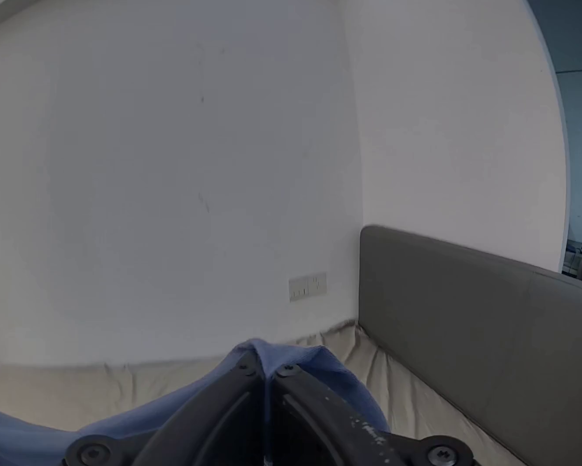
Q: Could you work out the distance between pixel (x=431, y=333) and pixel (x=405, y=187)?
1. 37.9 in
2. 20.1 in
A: 2
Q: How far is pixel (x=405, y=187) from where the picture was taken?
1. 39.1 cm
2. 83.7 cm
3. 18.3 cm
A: 2
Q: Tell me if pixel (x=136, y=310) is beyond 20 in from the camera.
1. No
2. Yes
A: 2
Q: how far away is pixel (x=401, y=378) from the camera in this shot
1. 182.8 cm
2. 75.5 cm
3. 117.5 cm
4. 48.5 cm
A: 2
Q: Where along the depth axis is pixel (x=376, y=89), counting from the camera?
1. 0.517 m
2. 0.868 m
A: 2
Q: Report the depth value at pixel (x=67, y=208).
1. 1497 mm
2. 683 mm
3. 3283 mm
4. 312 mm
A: 2
